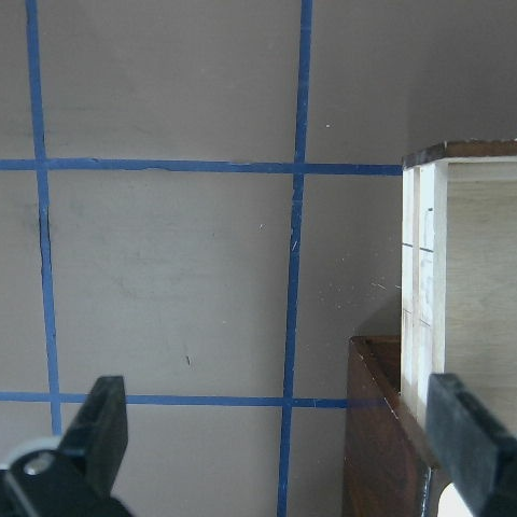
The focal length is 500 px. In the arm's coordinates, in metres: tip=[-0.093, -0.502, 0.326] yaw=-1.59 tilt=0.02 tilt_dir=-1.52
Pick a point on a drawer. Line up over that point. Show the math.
Drawer: at (490, 280)
Spot straight below the gripper: (254, 228)
Error right in the image ≈ 0.171 m
Error up in the image ≈ -0.025 m
Image right, in the arm's axes = (cos(yaw), sin(yaw)) = (cos(-1.59), sin(-1.59)) = (-0.019, -1.000)
Image up, in the arm's axes = (-sin(yaw), cos(yaw)) = (1.000, -0.019)
Move = error right * image right + error up * image up = 0.171 * (-0.019, -1.000) + (-0.025) * (1.000, -0.019) = (-0.028, -0.171) m
Target = tip + move = (-0.093, -0.502) + (-0.028, -0.171) = (-0.121, -0.673) m
Distance to move = sqrt((-0.028)^2 + (-0.171)^2) = 0.173 m
Already lined up (within 0.02 m)? 0.173 >= 0.02, so no
